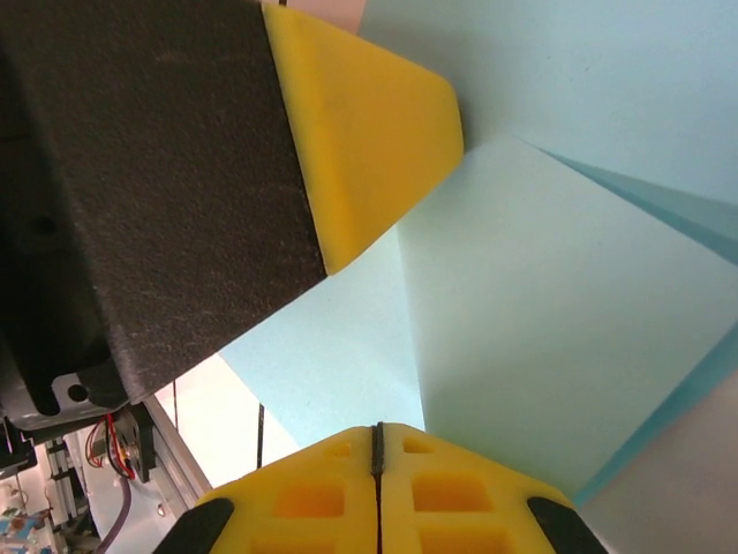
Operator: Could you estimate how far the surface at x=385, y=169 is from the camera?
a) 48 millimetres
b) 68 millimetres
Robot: b
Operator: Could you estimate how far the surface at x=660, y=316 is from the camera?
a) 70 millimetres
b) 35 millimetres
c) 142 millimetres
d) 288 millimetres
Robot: a
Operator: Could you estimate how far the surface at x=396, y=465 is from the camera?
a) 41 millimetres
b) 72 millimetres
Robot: b
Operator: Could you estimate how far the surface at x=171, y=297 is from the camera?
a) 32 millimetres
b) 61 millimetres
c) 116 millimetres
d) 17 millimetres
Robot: b
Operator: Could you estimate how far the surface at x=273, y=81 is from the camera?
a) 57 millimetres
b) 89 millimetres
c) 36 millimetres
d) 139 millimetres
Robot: a
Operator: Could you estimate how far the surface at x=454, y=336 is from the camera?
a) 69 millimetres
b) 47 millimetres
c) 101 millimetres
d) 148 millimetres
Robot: c
